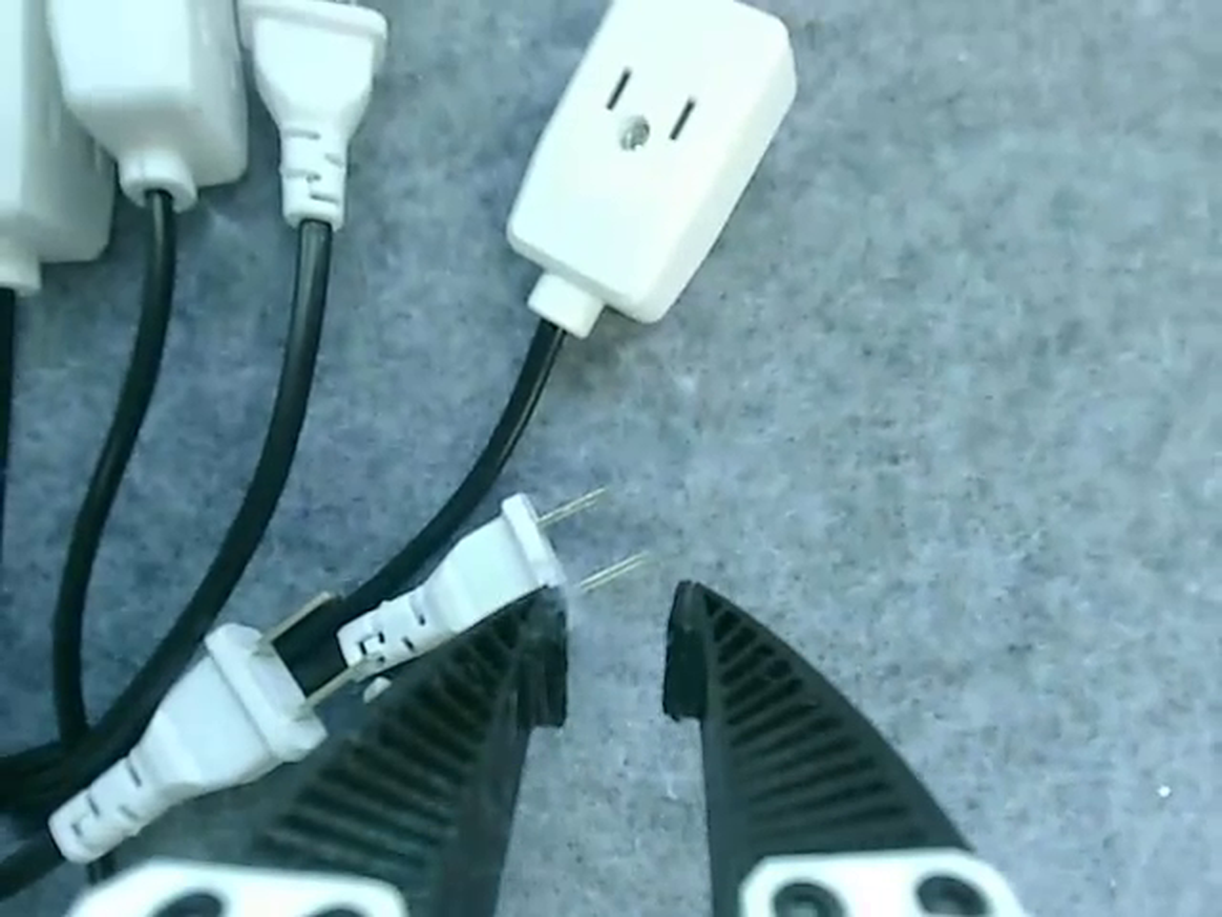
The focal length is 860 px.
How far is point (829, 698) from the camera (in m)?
0.101
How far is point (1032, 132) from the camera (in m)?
0.154
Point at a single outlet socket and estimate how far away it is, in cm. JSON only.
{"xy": [653, 155], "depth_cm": 13.1}
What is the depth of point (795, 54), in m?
0.156
